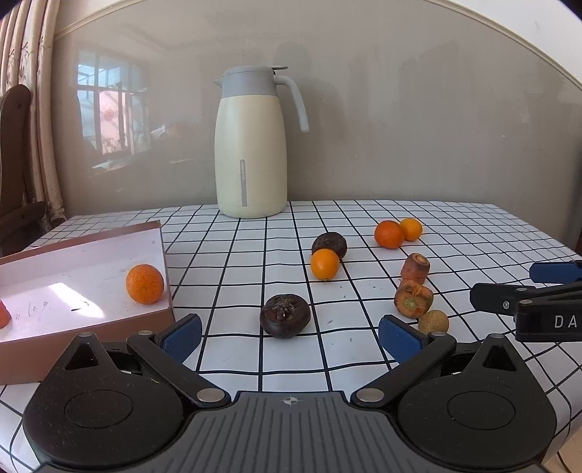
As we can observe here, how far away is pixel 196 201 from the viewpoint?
59.1 centimetres

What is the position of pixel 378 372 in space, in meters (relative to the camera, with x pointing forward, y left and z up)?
(0.178, -0.064, -0.088)

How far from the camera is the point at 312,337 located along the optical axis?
0.215m

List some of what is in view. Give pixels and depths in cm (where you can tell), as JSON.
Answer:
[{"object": "small tan fruit", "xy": [434, 322], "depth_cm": 19.2}, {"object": "brown box", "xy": [64, 349]}, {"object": "grid-patterned counter", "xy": [364, 218], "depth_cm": 47.6}]

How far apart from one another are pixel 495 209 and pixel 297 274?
2.014 feet

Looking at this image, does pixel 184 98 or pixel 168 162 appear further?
pixel 168 162

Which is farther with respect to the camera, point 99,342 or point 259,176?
point 259,176

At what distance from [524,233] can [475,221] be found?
0.407 feet

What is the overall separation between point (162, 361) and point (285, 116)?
1.808ft

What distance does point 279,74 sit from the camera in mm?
486

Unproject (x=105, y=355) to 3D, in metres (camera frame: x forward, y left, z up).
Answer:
(0.068, 0.060, -0.033)

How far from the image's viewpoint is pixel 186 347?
113mm

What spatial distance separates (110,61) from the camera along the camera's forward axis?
16.66 inches

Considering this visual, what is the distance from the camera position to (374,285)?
0.933 ft

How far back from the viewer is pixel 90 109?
1.539 feet

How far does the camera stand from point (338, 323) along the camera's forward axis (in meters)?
0.229

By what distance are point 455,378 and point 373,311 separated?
7.30 inches

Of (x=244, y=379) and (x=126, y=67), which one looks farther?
(x=126, y=67)
